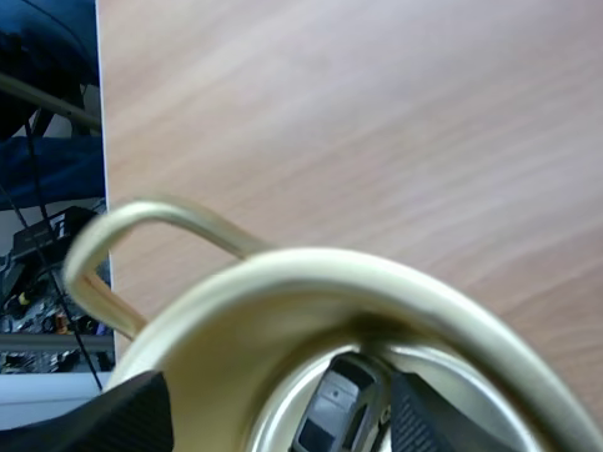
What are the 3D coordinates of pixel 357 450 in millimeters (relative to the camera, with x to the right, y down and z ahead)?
(19, 78, 162)

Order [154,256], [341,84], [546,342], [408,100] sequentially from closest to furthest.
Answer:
[546,342] → [408,100] → [341,84] → [154,256]

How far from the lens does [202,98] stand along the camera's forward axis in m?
0.276

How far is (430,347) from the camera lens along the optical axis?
0.172 m

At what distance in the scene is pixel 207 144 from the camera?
265 mm

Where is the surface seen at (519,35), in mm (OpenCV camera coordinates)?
(84, -73, 184)

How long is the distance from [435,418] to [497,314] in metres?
0.084

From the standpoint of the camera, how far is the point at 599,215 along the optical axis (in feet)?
0.505

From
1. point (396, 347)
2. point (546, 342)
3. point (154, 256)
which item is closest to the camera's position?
point (546, 342)

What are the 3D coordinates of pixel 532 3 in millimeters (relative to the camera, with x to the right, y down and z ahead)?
(88, -85, 184)

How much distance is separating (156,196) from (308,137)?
92mm

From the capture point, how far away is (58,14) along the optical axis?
87.7cm

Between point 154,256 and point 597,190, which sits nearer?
point 597,190

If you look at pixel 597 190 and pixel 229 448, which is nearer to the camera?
pixel 597 190

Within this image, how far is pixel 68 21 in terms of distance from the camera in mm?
881

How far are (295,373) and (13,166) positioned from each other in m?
1.083

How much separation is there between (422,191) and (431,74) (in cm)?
5.0

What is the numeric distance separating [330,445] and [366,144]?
12.2cm

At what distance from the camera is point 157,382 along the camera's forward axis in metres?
0.117

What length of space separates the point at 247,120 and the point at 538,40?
13.8 cm

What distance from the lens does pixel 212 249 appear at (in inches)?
9.71

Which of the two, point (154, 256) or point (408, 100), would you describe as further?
point (154, 256)

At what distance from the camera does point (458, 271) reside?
0.576ft
